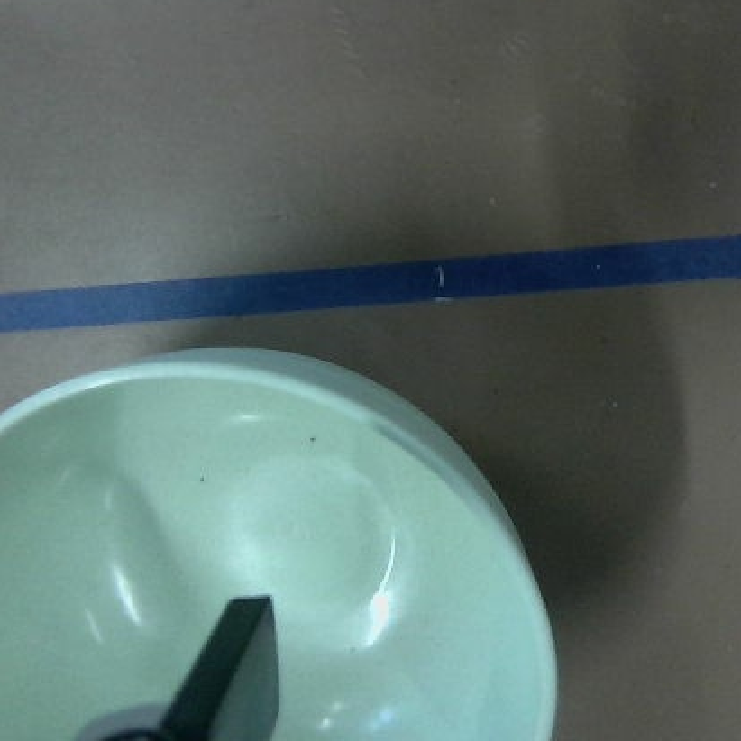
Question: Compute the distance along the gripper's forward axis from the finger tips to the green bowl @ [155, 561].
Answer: 6.3 cm

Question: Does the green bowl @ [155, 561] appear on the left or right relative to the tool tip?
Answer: left

